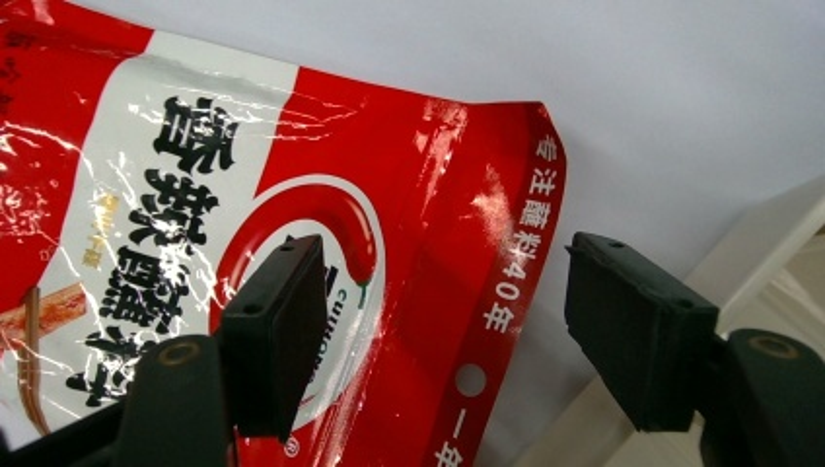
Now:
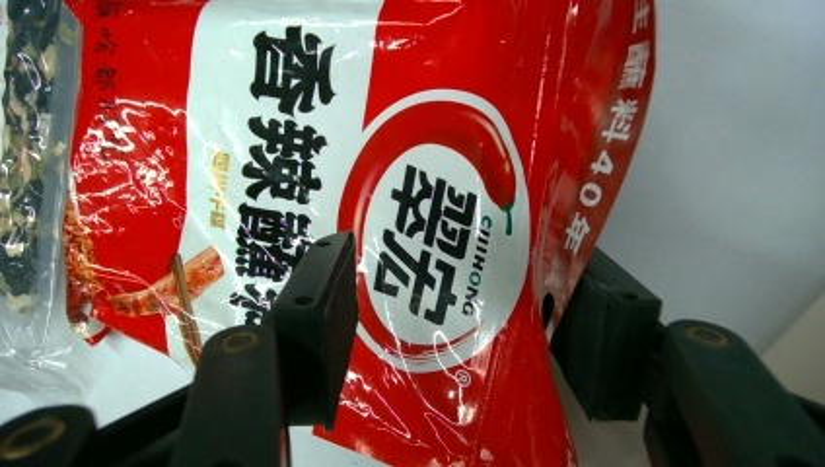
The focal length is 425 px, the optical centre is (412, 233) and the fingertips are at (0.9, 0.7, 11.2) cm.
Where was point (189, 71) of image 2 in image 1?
[93, 115]
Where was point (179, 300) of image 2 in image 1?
[26, 335]
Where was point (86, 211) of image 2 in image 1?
out of view
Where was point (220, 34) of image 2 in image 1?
[133, 89]
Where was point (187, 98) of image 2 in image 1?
[86, 139]
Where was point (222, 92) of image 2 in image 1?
[124, 141]
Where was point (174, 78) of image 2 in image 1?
[75, 118]
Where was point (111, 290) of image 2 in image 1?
out of view
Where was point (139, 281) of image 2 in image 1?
out of view
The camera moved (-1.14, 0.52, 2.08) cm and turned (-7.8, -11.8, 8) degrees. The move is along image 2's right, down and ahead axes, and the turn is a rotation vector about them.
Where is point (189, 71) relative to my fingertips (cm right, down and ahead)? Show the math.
Match in image 1: (93, 115)
Lens distortion: small
Corrected for the turn = (93, 115) rotated by (7.8, 11.8, -8) degrees = (189, 106)
Shift in y = 106 - 71 = 35 px
Pixels from centre = 106 - 233 = -127 px
Depth = (focal length × move down - pixels from centre × move ahead) / shift = (425 × 0.52 - (-127) × 2.08) / 35 = (221 - (-264.16)) / 35 = 485.16 / 35 = 13.9 cm
Right of the camera = (x - centre x) × depth / focal length = (189 - 412) × 13.9 / 425 = -7.3 cm
Down from the camera = (y - centre y) × depth / focal length = (71 - 233) × 13.9 / 425 = -5.3 cm
From the fingertips = (right, down, depth) - fingertips = (-7.3, -5.3, 13.9) - (0.9, 0.7, 11.2) = (-8.2, -6.0, 2.7) cm
If I closed now, would that point be between the fingertips? no
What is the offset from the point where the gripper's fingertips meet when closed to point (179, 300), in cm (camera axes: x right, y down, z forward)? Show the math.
Match in image 1: (26, 335)
Lens distortion: small
Corrected for the turn = (26, 335) rotated by (7.8, 11.8, -8) degrees = (180, 304)
Shift in y = 304 - 300 = 4 px, too small to triangulate
Depth by eye ≈ 14.8 cm
Right of the camera = (x - centre x) × depth / focal length = (179 - 412) × 14.8 / 425 = -8.1 cm
Down from the camera = (y - centre y) × depth / focal length = (300 - 233) × 14.8 / 425 = 2.3 cm
From the fingertips = (right, down, depth) - fingertips = (-8.1, 2.3, 14.8) - (0.9, 0.7, 11.2) = (-9.0, 1.6, 3.6) cm
If I closed now, would that point be between the fingertips? no
